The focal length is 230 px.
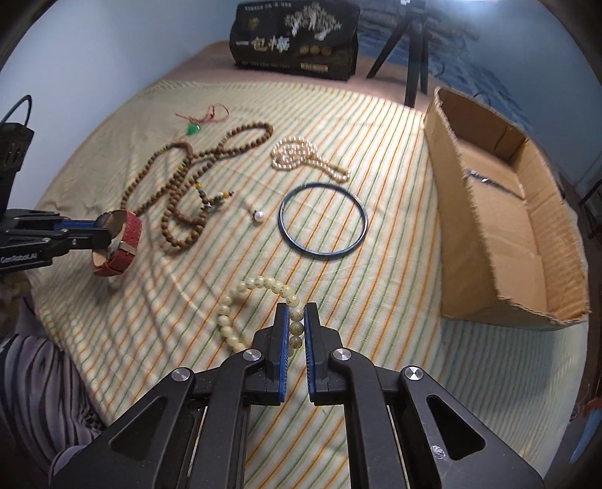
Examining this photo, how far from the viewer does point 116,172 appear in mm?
226

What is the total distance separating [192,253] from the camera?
6.80 inches

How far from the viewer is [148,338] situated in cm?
14.3

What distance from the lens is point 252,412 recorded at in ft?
0.40

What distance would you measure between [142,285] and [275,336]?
141 mm

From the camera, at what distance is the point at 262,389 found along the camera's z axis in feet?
0.20

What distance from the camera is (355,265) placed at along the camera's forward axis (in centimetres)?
16.3

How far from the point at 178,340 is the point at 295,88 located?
349 mm

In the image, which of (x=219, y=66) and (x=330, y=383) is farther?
(x=219, y=66)

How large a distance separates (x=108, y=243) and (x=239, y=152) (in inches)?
6.22

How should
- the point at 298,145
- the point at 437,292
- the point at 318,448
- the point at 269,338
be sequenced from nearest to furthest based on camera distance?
the point at 269,338 → the point at 318,448 → the point at 437,292 → the point at 298,145

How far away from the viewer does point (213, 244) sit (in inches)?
6.89

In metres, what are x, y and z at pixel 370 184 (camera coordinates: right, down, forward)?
(0.067, -0.060, 0.196)

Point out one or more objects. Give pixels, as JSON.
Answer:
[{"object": "pale bracelet", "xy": [260, 296]}, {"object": "cardboard box", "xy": [500, 240]}]

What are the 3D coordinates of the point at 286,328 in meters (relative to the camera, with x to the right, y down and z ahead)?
(-0.004, 0.034, 0.096)

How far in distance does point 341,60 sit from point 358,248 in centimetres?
32.1

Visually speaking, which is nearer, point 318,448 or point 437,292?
point 318,448

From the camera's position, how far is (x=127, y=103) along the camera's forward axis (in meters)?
0.32
